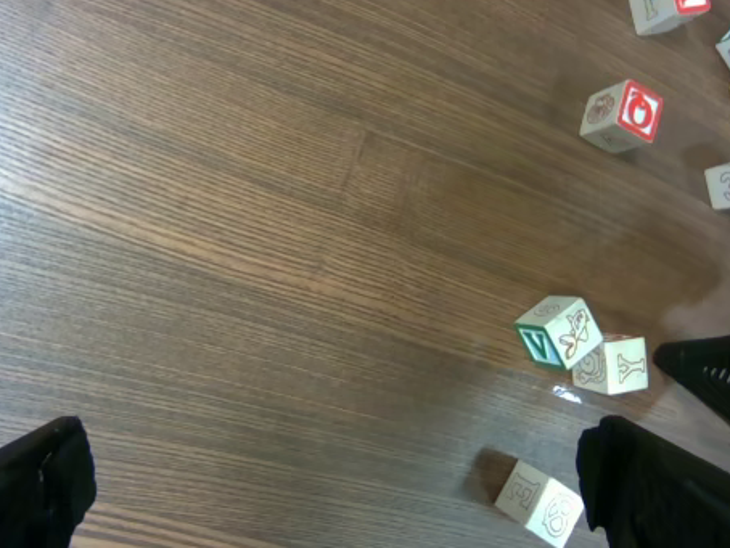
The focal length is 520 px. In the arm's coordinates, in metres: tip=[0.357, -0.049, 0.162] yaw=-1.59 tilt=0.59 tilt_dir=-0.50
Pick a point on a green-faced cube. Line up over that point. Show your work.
Green-faced cube: at (558, 330)
Going straight down, the gripper lands at: (237, 347)
Offset right in the picture ≈ 0.169 m
Offset up in the picture ≈ 0.009 m
Picture right, in the arm's axes = (cos(yaw), sin(yaw)) = (cos(-1.59), sin(-1.59)) = (-0.019, -1.000)
Picture up, in the arm's axes = (-sin(yaw), cos(yaw)) = (1.000, -0.019)
Move = offset right × picture right + offset up × picture up = 0.169 × (-0.019, -1.000) + 0.009 × (1.000, -0.019) = (0.006, -0.169) m
Target = tip + move = (0.357, -0.049) + (0.006, -0.169) = (0.363, -0.218) m
Length of the move = √(0.006² + (-0.169)²) = 0.169 m
Already lined up (within 0.02 m)? 0.169 ≥ 0.02, so no
